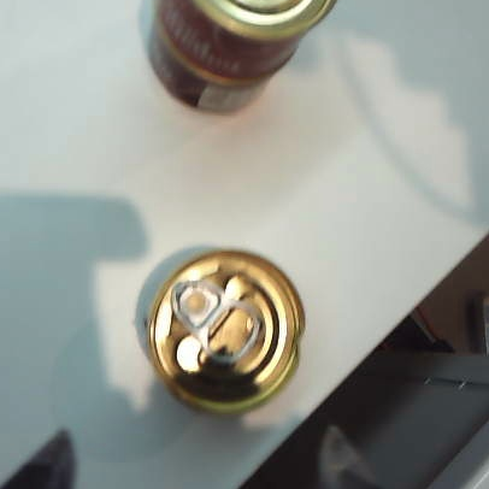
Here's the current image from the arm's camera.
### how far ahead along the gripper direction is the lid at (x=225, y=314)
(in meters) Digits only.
0.083

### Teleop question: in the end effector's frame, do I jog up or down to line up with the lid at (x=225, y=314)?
down

